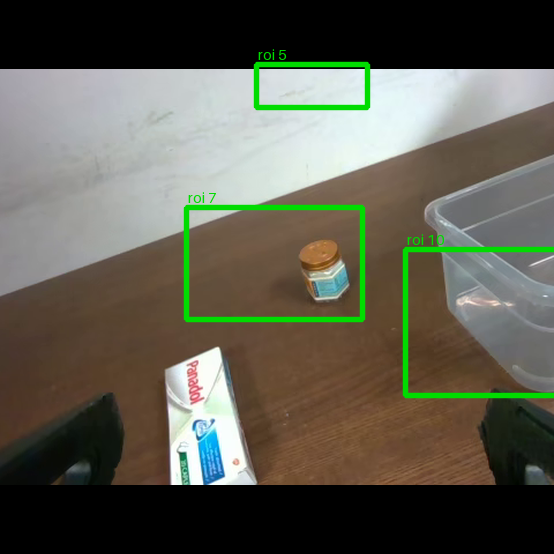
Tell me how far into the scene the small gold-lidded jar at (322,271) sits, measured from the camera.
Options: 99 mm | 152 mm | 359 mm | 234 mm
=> 359 mm
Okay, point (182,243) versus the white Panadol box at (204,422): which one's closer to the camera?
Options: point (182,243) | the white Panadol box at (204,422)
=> the white Panadol box at (204,422)
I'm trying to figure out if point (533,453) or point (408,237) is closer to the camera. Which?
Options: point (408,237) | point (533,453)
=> point (533,453)
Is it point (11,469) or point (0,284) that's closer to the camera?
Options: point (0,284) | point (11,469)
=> point (11,469)
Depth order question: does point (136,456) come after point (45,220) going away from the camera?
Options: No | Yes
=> No
